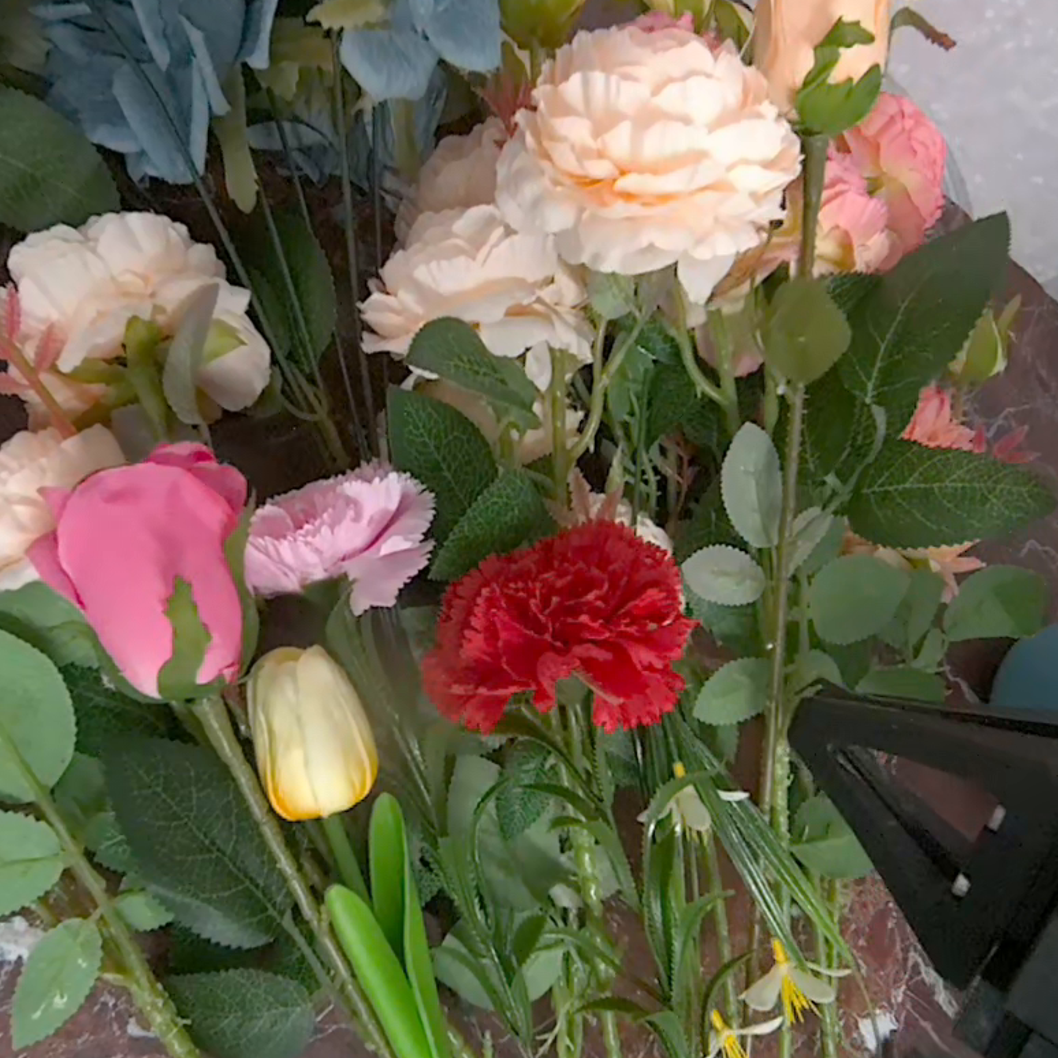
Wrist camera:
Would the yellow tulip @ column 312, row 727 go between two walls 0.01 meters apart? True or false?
False

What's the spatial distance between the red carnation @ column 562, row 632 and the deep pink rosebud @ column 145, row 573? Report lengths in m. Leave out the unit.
0.103

